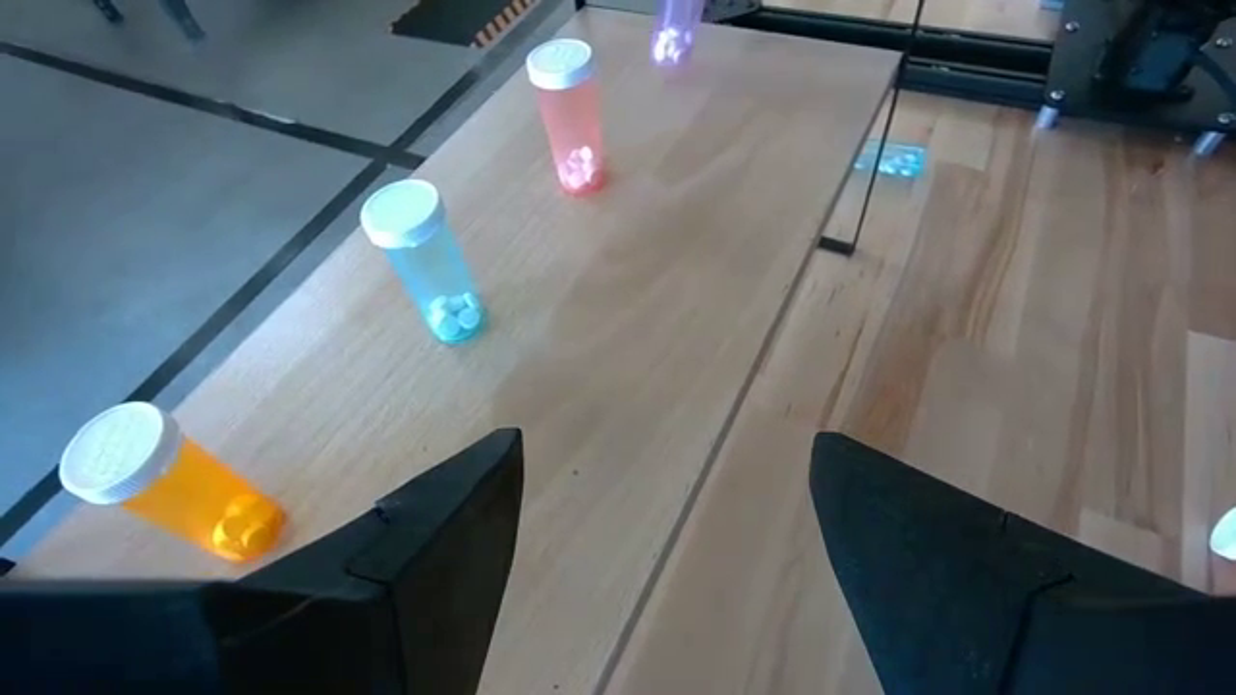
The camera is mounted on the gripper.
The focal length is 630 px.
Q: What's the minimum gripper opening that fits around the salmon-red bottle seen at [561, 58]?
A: around 0.024m
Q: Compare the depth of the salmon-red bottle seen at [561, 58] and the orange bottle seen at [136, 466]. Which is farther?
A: the salmon-red bottle
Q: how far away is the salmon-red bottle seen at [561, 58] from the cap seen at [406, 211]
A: around 0.095m
